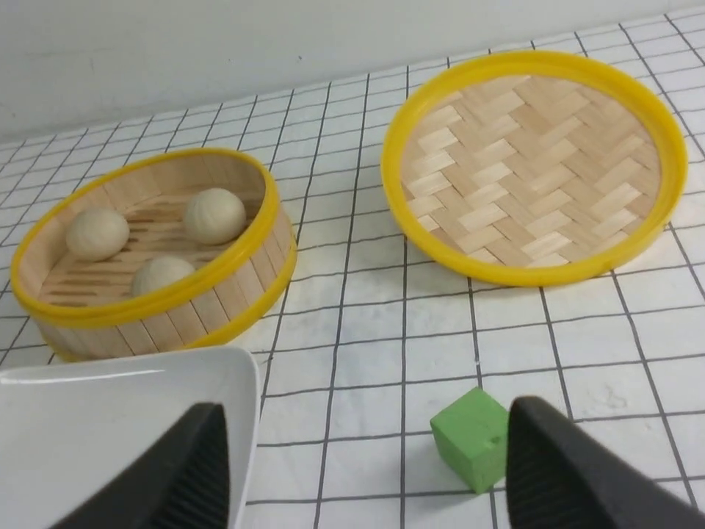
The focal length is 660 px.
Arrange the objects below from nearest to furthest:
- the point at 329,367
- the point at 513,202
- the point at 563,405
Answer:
1. the point at 563,405
2. the point at 329,367
3. the point at 513,202

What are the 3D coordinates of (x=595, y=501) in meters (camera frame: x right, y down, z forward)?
(0.030, 0.029, 0.081)

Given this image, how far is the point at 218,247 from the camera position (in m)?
0.55

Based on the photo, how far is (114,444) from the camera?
0.44 m

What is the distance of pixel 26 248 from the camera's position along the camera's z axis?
1.819 feet

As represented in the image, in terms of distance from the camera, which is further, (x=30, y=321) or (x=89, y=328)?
(x=30, y=321)

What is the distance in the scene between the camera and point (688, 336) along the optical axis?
0.40 m

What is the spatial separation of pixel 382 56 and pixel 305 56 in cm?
9.4

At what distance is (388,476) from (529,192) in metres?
0.25

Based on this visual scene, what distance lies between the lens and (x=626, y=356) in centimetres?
39.6

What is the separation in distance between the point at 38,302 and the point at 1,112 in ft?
1.79

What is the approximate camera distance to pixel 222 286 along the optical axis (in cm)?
47.3

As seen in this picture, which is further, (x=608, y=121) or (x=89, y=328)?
(x=608, y=121)

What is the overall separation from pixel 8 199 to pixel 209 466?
2.608ft

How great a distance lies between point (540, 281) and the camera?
1.480 ft

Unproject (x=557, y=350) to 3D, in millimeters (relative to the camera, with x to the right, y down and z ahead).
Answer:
(126, 53, 412)

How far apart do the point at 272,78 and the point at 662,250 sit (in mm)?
539

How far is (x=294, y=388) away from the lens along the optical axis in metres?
0.44

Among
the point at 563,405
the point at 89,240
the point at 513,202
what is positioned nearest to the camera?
the point at 563,405

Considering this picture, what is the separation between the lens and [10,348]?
1.834 ft

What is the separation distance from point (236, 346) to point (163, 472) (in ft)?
1.33

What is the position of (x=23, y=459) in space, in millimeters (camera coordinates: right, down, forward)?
(-225, 133, 451)

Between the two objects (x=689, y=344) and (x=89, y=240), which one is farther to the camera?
(x=89, y=240)
